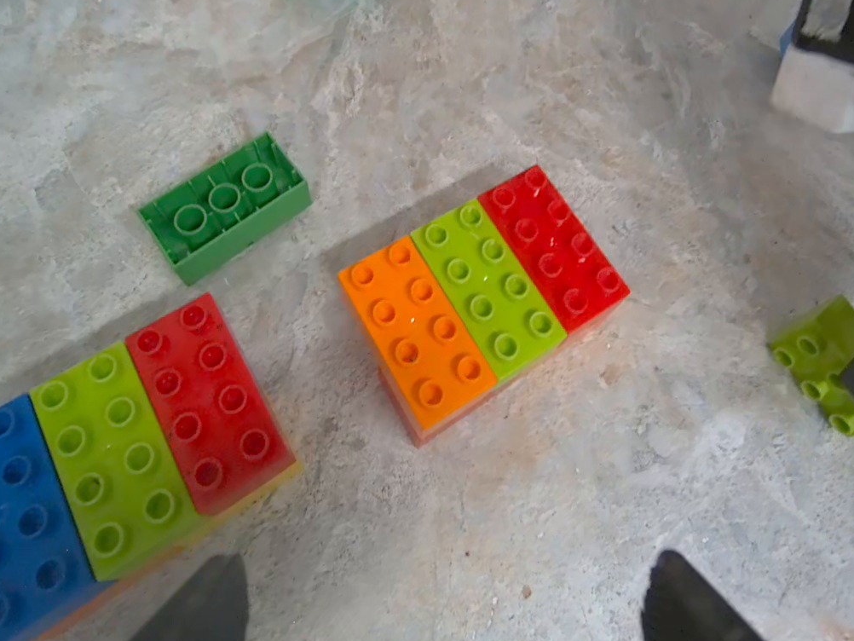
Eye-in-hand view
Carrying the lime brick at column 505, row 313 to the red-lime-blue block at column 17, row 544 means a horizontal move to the left in the frame.
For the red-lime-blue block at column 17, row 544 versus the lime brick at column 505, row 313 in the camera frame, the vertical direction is down.
